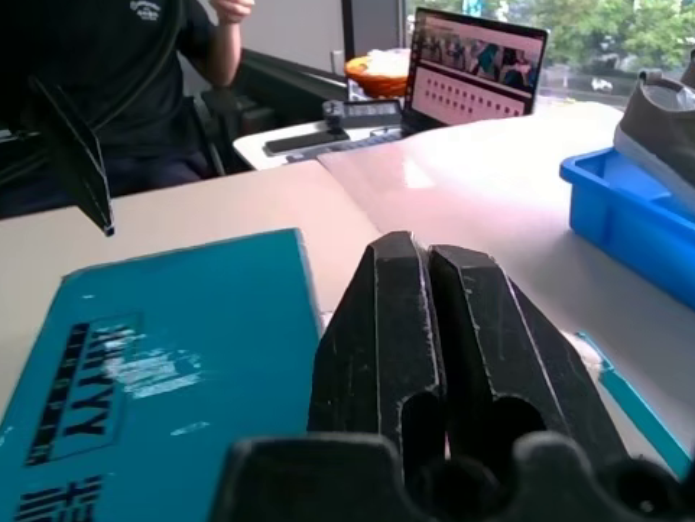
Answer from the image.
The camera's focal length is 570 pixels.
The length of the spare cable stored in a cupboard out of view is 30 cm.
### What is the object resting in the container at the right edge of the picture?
A grey shoe

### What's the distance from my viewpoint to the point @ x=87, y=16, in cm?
92.5 cm

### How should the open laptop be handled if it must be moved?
Close the lid gently and lift it by its base with a secure grip.

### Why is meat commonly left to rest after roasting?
Resting allows the juices to redistribute, which helps the meat remain moist when it is carved.

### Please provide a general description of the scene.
A black gripper extends over a pale tabletop, with a worn teal box on the left and a blue bin holding a shoe on the right. In the background, a person in dark clothing is near an open laptop and an orange basket. Greenery is visible through a window behind them.

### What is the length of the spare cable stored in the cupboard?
The spare cable is 30 cm long.

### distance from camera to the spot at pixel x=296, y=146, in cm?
94.7 cm

